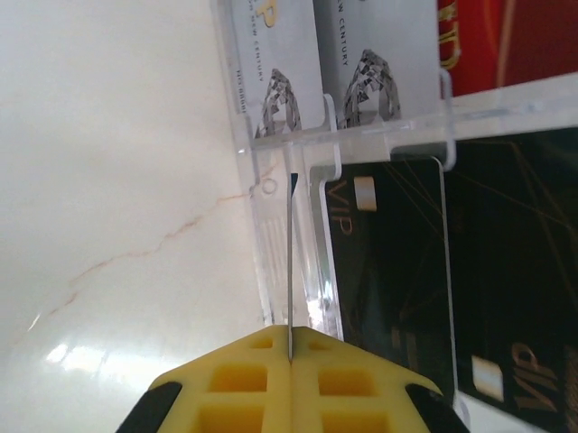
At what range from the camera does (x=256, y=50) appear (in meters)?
0.132

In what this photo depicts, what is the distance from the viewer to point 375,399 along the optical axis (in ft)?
0.194

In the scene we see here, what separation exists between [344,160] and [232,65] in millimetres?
65

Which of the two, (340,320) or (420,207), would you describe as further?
(340,320)

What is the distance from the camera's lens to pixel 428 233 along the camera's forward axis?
4.24 inches

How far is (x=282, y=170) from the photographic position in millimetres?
158

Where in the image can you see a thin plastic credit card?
[289, 271]

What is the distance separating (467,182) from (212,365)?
8.5 cm

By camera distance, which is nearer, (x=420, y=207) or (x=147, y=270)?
(x=420, y=207)

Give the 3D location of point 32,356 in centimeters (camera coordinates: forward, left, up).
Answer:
(15.9, 11.6, -6.4)

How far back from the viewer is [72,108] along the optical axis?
0.143m

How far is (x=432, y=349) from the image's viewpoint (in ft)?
0.378

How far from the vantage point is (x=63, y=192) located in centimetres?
14.9

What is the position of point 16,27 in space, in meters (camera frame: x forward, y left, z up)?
(0.136, 0.104, 0.073)

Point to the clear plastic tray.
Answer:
[272, 299]

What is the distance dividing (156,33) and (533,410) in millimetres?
186

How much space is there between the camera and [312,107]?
4.56 inches

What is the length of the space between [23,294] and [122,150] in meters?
0.078

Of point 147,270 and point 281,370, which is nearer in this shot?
point 281,370
